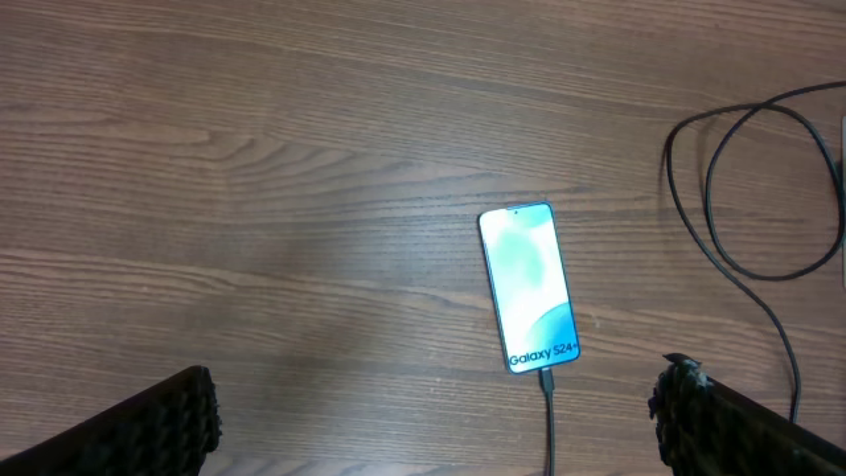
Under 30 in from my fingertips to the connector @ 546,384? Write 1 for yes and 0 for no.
1
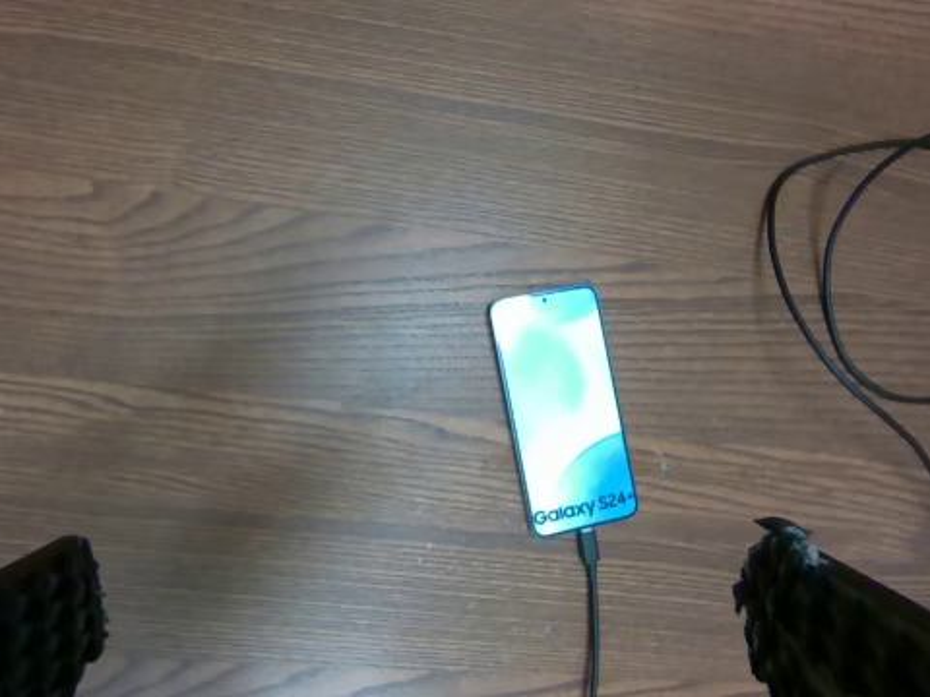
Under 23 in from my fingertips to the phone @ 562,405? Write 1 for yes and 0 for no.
1
